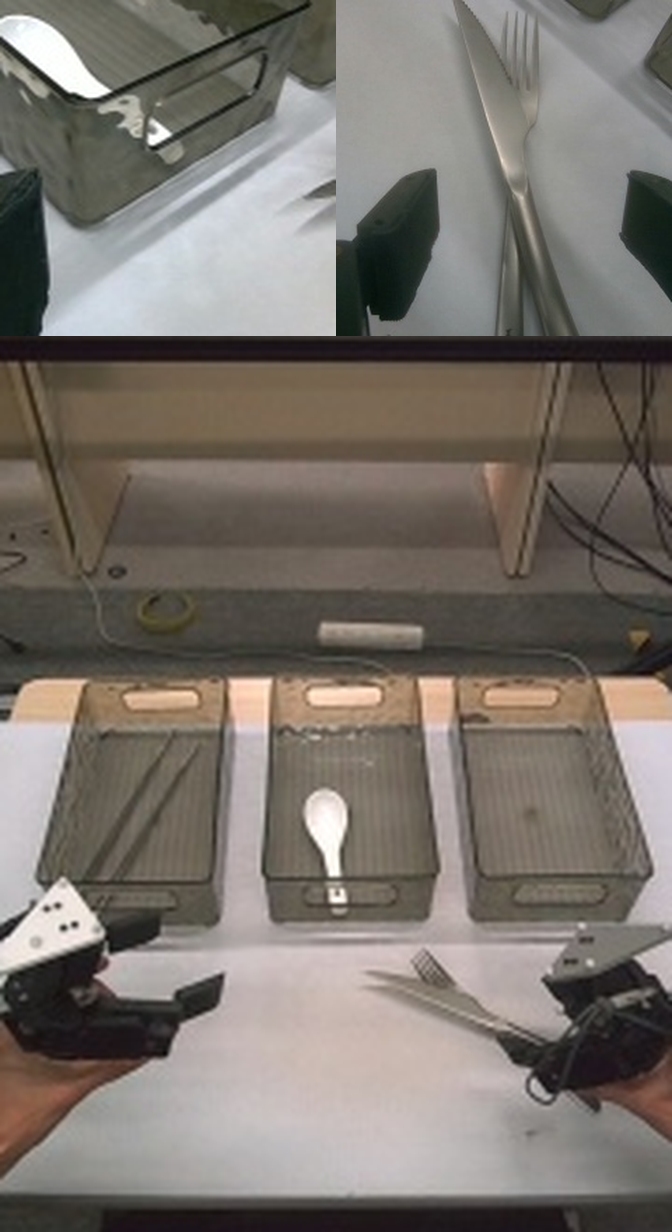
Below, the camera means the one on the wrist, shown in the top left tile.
### What distance is pixel <78, 191> from the camera at?
roughly 0.254 metres

### What's the depth to pixel <72, 162>?
roughly 0.242 metres

### How far off is pixel <181, 302> from whoever took this picture?
roughly 0.248 metres

### Guess how far pixel <239, 19> is from the lens.
roughly 0.341 metres

### So how far is pixel <1, 313> from pixel <220, 14>?
roughly 0.297 metres

### Am I right that pixel <1, 313> is closer to the camera than pixel <170, 247>, or not? True or false?
true

### Estimate depth: pixel <220, 14>.
roughly 0.351 metres

### Estimate, in the real 3D scene, the distance from pixel <170, 247> to pixel <72, 162>.
roughly 0.063 metres

